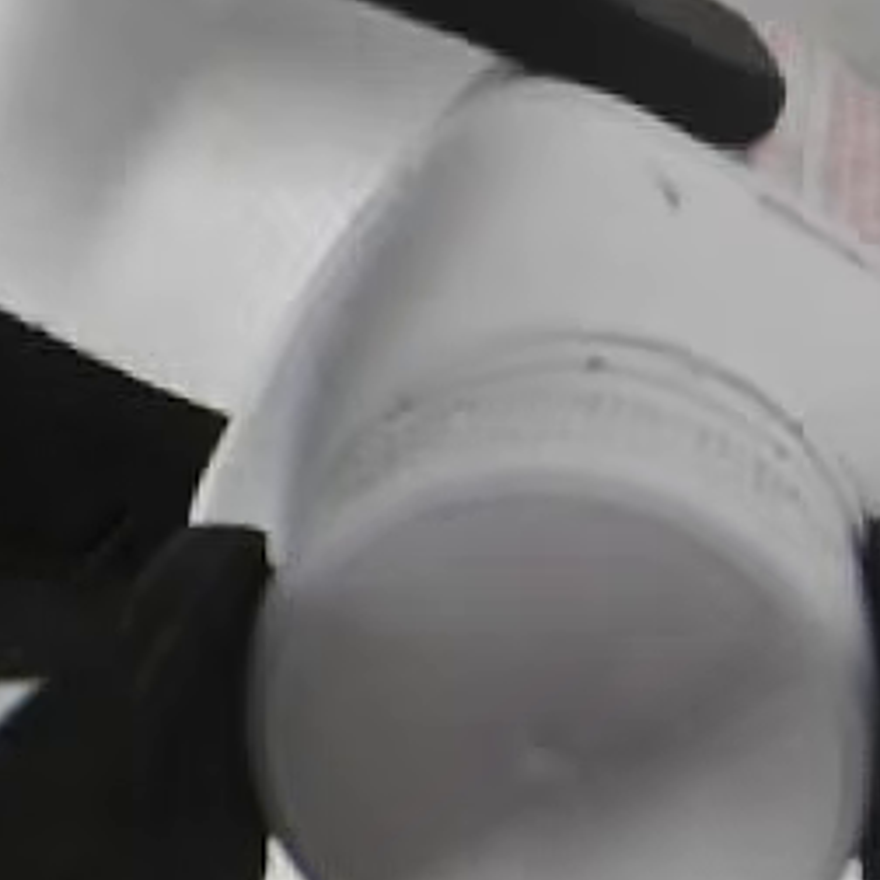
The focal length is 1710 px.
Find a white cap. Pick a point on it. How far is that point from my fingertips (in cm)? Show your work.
Where the fingertips would meet: pixel (571, 652), depth ≈ 12.1 cm
White cap: pixel (567, 668), depth ≈ 10.1 cm
Forward = object depth - fingertip depth = 10.1 - 12.1 = -2.0 cm
Right of the fingertips ≈ 0.0 cm
Down from the fingertips ≈ -0.3 cm
Total distance = √(forward² + right² + down²) = √((-2.0)² + 0.0² + (-0.3)²) = 2.0 cm
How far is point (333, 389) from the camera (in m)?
0.119
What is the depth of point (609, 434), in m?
0.102
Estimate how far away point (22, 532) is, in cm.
14.7
